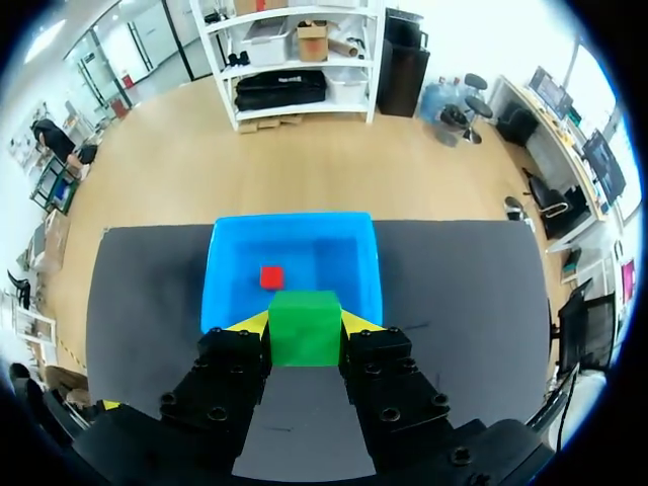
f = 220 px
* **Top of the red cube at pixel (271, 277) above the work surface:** 3.5 centimeters
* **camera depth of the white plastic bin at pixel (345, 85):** 126.0 centimeters
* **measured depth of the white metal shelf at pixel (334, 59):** 105.0 centimeters
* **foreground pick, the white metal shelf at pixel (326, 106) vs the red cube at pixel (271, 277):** the red cube
